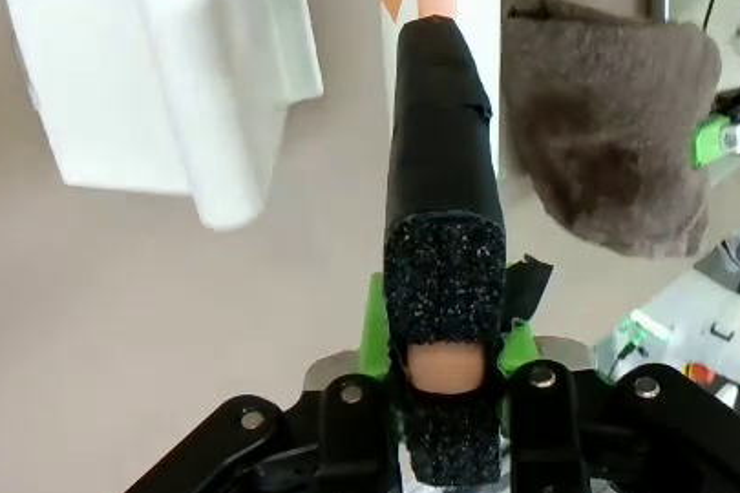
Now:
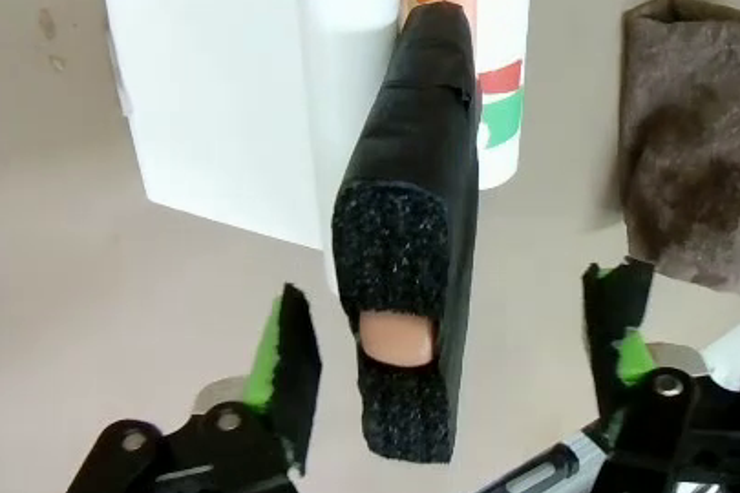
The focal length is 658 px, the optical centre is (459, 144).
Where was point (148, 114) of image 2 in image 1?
[53, 103]
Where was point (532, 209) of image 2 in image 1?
hidden
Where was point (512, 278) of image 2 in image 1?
hidden
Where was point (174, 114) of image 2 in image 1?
[72, 98]
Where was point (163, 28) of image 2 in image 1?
[53, 26]
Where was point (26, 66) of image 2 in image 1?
out of view
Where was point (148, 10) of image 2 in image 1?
[41, 14]
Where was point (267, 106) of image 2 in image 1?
[137, 73]
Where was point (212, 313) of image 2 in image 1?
[137, 286]
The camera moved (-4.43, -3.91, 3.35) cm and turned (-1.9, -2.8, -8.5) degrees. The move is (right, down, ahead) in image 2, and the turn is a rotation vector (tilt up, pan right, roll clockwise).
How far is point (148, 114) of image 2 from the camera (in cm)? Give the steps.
Match in image 1: (53, 103)
Lens distortion: too large to triangulate
Depth ≈ 21.7 cm
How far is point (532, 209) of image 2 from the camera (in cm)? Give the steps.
Match in image 1: hidden, so can't triangulate
Depth ≈ 37.9 cm
